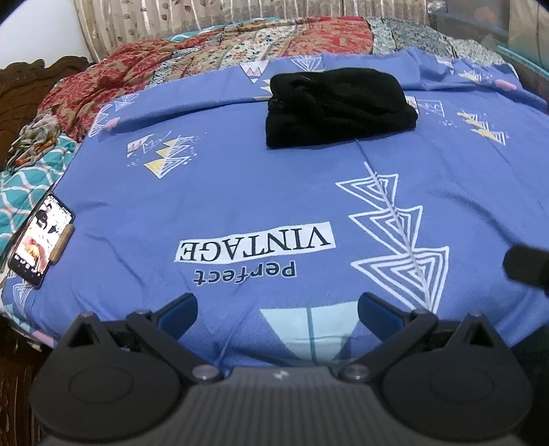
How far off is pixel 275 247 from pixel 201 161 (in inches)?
8.63

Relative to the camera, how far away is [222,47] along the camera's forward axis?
0.62 m

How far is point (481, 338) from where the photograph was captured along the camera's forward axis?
0.217ft

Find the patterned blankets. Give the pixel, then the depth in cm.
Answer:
[213,51], 59.7 cm

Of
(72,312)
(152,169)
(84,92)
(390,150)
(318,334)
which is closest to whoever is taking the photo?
(318,334)

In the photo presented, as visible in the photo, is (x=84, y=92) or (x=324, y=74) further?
(x=84, y=92)

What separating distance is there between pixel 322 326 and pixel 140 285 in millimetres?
184

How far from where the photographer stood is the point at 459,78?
477mm

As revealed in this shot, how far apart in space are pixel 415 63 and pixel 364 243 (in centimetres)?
55.3

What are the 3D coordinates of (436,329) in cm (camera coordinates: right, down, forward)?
(5.7, 3.4, 7.7)

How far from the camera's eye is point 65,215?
1.123 ft

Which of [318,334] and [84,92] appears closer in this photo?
[318,334]

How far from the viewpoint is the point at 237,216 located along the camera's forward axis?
28.7 cm

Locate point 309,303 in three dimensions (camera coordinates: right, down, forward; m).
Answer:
(0.023, 0.054, 0.202)

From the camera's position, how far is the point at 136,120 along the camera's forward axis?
0.56 meters

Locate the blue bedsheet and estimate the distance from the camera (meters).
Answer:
(240, 191), 0.315 meters

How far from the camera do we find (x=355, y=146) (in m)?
0.34

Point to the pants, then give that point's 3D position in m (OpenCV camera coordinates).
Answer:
(338, 106), at (0.081, -0.185, 0.328)

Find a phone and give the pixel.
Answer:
(41, 240)

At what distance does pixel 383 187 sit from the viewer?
277mm

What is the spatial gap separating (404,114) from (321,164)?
17.1 cm
